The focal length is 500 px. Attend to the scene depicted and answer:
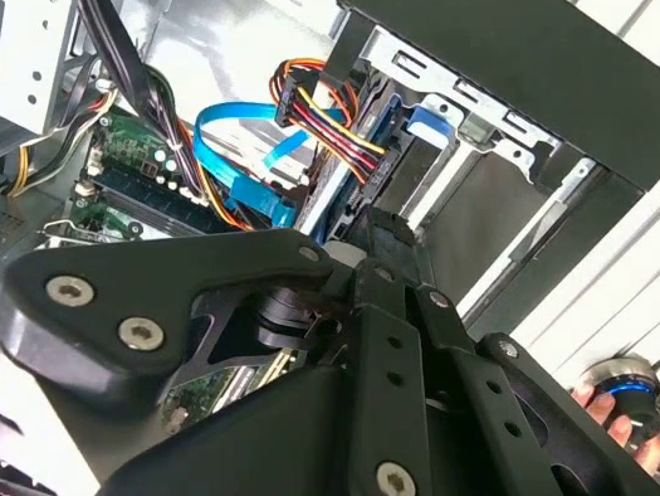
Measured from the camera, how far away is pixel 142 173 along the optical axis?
0.37 meters

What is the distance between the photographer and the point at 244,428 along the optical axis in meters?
0.07

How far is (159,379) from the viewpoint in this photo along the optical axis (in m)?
0.07

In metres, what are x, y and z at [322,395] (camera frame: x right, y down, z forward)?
(-0.001, 0.025, 0.084)

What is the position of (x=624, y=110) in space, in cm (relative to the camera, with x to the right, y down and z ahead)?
(10.4, -4.9, 17.2)

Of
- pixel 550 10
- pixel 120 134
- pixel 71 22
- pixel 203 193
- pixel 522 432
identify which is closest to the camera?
pixel 522 432

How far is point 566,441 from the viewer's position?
10.3 cm

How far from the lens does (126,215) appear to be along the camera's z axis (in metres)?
0.39

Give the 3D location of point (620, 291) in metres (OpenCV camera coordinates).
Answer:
(0.248, 0.037, 0.413)

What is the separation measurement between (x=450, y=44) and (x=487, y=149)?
0.05m

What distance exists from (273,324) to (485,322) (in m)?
0.14

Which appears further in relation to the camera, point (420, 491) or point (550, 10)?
point (550, 10)

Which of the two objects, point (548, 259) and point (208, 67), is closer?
point (548, 259)

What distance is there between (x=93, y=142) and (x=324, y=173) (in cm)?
19.9

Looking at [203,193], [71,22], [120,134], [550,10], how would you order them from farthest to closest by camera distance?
1. [120,134]
2. [203,193]
3. [71,22]
4. [550,10]

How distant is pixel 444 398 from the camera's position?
4.14 inches

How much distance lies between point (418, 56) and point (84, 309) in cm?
14.3

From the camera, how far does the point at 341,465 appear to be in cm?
6.7

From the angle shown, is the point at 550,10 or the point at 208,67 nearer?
the point at 550,10

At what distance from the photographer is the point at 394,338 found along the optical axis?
0.10m

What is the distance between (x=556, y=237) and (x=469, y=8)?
0.10 m

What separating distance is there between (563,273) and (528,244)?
0.02 meters

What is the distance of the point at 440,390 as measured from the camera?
0.11 metres
